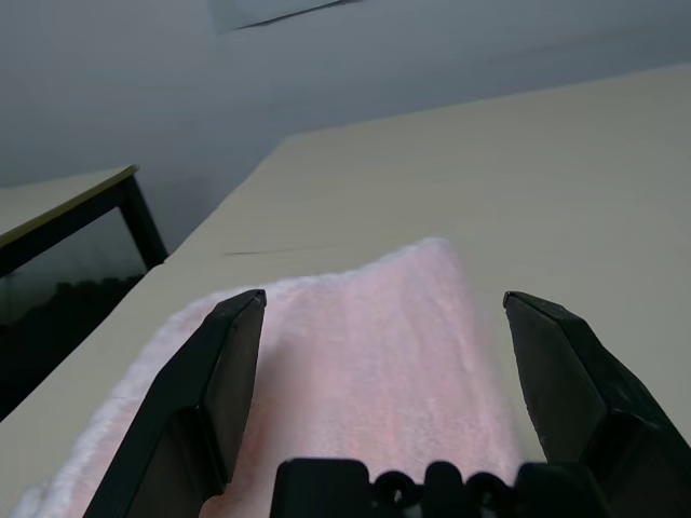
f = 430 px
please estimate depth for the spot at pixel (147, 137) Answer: Roughly 1359 millimetres.
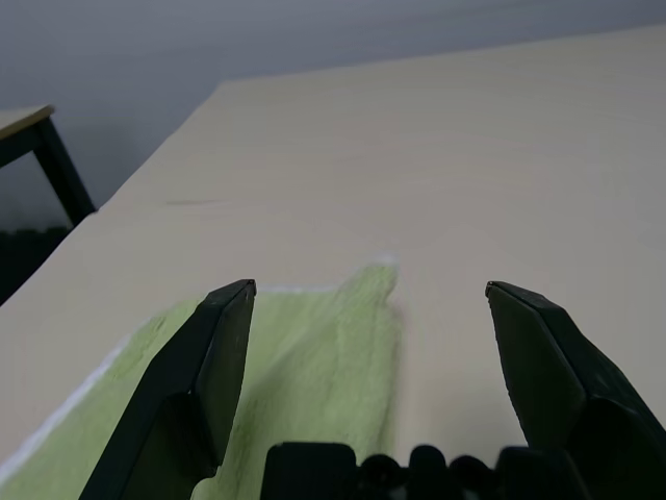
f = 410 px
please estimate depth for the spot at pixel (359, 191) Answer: Roughly 383 millimetres.
